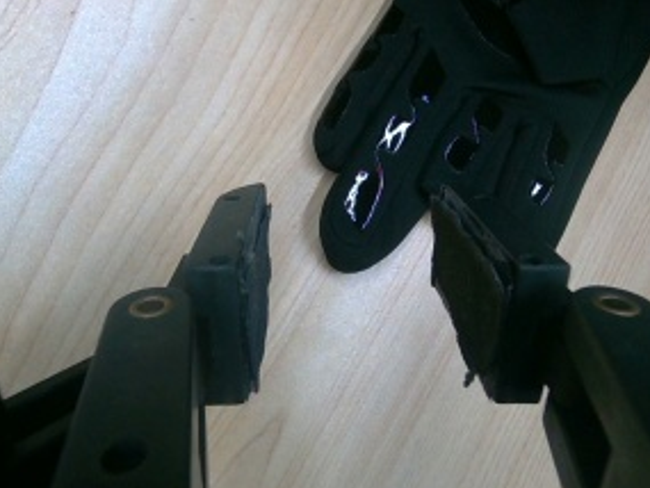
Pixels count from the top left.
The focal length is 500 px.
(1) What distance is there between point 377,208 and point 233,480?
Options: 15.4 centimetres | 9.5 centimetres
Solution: 9.5 centimetres
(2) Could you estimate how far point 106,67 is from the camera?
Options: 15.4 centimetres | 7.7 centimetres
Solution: 15.4 centimetres
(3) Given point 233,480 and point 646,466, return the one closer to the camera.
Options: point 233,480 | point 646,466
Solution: point 646,466
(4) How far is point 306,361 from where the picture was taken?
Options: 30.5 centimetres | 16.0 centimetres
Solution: 16.0 centimetres
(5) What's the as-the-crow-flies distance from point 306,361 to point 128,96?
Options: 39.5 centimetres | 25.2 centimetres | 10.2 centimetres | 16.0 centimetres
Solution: 10.2 centimetres
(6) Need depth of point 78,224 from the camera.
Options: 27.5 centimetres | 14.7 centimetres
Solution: 14.7 centimetres
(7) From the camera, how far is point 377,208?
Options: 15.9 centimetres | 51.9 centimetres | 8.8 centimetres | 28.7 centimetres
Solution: 15.9 centimetres
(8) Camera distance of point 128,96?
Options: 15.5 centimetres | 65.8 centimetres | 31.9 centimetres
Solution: 15.5 centimetres
